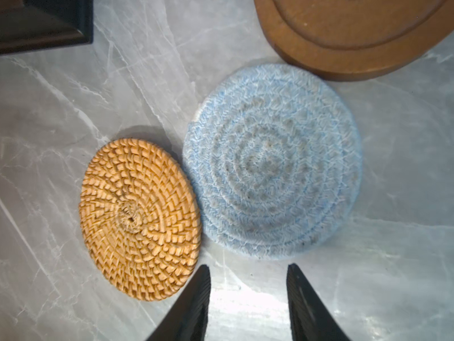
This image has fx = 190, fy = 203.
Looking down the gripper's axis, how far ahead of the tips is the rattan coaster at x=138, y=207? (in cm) 5
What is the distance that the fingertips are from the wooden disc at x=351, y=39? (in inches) 5
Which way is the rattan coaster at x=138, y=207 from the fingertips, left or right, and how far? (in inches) left: 3
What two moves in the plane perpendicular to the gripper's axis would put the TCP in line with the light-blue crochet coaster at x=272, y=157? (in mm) right: 16, then up: 40
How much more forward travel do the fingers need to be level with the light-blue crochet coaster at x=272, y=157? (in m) 0.04
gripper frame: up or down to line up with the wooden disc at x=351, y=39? up
